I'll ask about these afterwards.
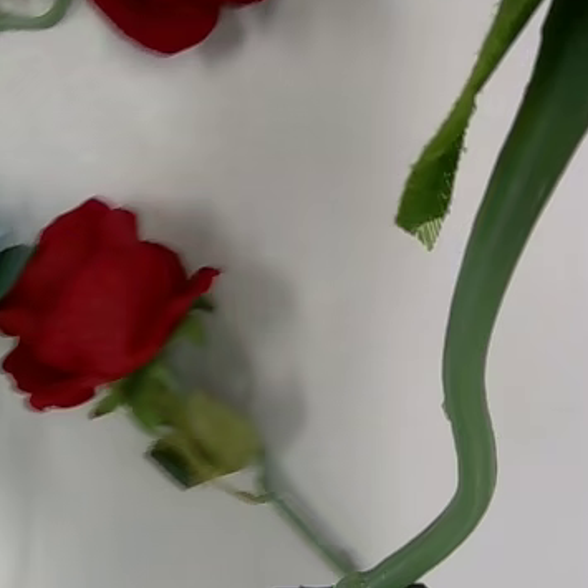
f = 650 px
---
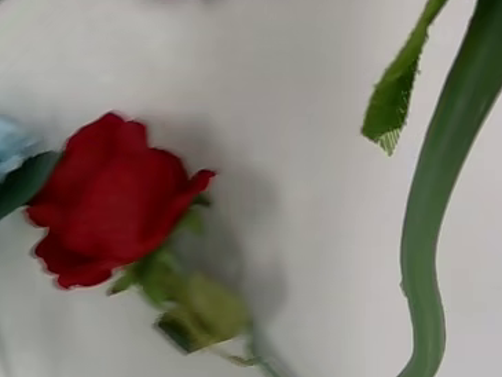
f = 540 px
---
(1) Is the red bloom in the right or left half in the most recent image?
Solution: left
